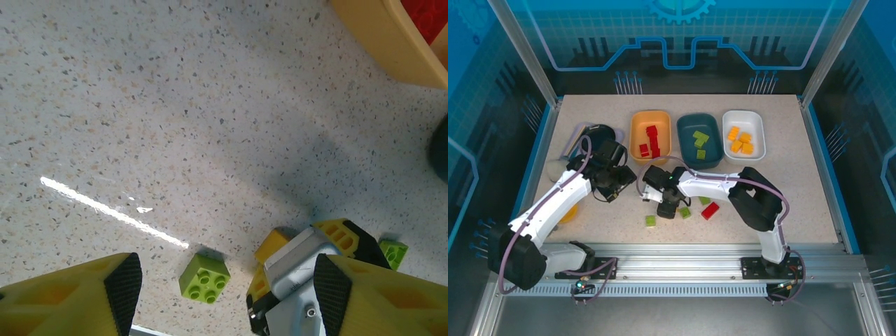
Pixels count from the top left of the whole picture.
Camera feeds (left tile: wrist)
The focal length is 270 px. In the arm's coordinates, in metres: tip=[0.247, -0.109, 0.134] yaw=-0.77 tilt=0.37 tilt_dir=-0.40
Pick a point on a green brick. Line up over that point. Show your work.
Green brick: at (203, 278)
Spot straight below the gripper: (172, 160)
Gap right in the picture: about 0.015 m
Gap up in the picture: about -0.099 m
Picture right, in the arm's axes = (cos(yaw), sin(yaw)) = (cos(-0.77), sin(-0.77)) = (0.718, -0.696)
Picture up, in the arm's axes = (-sin(yaw), cos(yaw)) = (0.696, 0.718)
Move = gap right * picture right + gap up * picture up = 0.015 * (0.718, -0.696) + (-0.099) * (0.696, 0.718) = (-0.058, -0.082) m
Target = tip + move = (0.247, -0.109) + (-0.058, -0.082) = (0.189, -0.191) m
Distance to move = sqrt((-0.058)^2 + (-0.082)^2) = 0.100 m
Lined up before the move (within 0.02 m)? 0.100 >= 0.02, so no
